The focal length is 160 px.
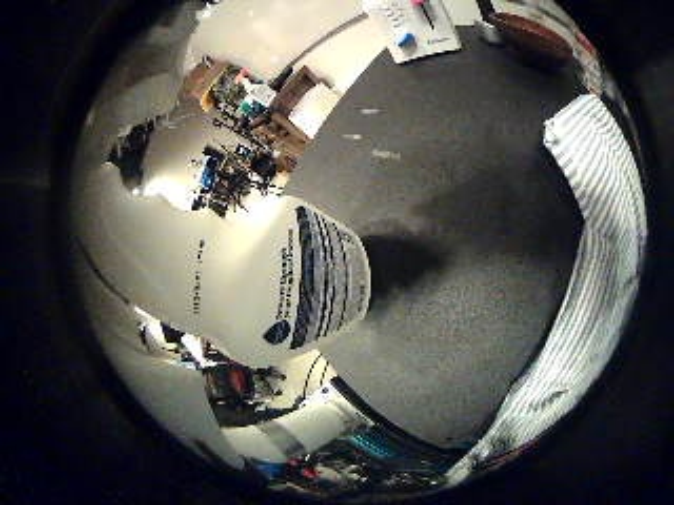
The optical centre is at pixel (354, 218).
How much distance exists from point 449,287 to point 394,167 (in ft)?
0.51

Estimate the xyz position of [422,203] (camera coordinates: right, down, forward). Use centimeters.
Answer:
(7.0, -1.2, 16.7)

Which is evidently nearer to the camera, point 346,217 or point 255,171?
point 346,217

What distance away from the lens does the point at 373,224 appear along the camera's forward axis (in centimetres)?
19.4

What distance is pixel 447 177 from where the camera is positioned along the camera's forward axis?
158mm

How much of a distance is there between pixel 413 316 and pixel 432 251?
0.07 meters

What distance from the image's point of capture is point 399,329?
0.14 metres

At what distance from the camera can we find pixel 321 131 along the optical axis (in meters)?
0.35

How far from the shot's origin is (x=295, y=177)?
344 millimetres

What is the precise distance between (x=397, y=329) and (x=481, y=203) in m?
0.15

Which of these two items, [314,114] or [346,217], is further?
[314,114]

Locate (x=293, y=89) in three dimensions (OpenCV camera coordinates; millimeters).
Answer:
(-403, -772, 772)

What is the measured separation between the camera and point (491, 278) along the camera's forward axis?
106 millimetres

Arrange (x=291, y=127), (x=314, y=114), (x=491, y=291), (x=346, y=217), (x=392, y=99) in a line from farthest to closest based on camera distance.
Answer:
(x=291, y=127)
(x=314, y=114)
(x=392, y=99)
(x=346, y=217)
(x=491, y=291)

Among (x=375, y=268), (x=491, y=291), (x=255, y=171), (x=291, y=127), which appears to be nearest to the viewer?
(x=491, y=291)

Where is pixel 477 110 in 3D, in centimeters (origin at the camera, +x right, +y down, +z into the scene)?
(15.8, -13.9, 15.4)

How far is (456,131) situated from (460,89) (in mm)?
98

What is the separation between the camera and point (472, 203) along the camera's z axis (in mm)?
135

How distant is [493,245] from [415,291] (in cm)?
8.7

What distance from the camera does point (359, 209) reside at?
8.42 inches

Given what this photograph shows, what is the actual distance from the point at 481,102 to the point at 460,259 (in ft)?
0.70

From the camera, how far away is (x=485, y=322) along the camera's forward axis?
95 mm

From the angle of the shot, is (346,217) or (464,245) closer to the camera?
(464,245)
